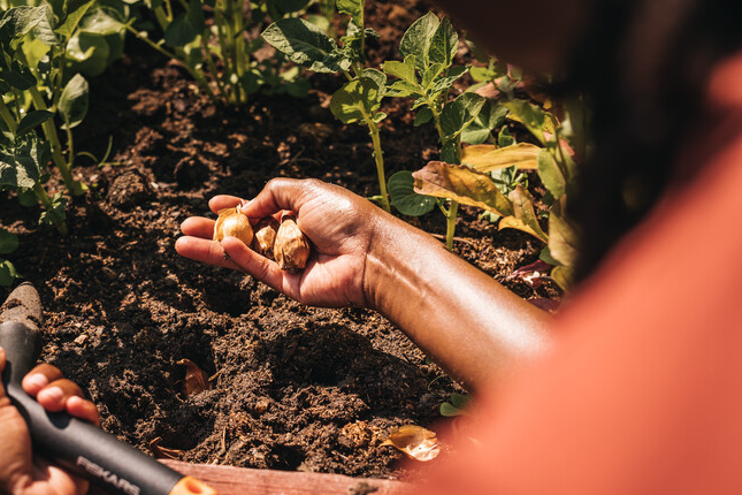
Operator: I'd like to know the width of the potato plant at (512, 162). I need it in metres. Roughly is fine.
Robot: 0.19
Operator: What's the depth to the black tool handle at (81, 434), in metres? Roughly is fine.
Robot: 0.62
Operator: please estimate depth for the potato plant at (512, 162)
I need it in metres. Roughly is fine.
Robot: 0.73
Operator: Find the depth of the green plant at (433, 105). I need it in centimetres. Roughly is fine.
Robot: 75
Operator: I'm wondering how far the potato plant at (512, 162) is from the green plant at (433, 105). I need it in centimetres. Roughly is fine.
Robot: 8
